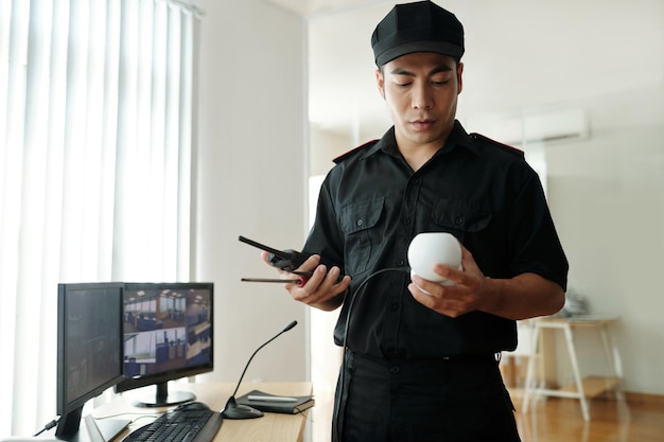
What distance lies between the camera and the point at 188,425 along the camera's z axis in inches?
68.5

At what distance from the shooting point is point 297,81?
13.1 feet

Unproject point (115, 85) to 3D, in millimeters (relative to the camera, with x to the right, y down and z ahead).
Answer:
(-1069, -669, 2809)

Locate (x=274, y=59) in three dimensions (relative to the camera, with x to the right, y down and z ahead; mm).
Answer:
(-391, -1090, 3854)

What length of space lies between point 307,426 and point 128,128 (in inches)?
82.9

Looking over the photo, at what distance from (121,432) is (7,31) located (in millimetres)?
1689

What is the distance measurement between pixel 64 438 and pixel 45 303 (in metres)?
0.99

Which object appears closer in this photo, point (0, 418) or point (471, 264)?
point (471, 264)

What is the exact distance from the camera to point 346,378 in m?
1.27

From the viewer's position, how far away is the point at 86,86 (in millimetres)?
2668

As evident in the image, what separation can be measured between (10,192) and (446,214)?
6.21 ft

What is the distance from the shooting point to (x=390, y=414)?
1.18 meters

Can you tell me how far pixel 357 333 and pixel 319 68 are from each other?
124 inches

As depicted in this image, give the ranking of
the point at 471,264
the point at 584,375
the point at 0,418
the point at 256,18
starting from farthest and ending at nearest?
the point at 256,18, the point at 584,375, the point at 0,418, the point at 471,264

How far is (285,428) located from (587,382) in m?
1.90

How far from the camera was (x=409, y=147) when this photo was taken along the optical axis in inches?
53.4

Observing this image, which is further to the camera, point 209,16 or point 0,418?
point 209,16

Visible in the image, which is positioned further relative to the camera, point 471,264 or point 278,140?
point 278,140

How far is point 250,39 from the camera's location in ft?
12.1

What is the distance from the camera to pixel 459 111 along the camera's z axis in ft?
11.2

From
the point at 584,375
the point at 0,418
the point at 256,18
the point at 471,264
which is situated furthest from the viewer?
the point at 256,18

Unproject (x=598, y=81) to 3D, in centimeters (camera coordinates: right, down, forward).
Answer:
(143, -75, 307)

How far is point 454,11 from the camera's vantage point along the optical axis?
359 centimetres
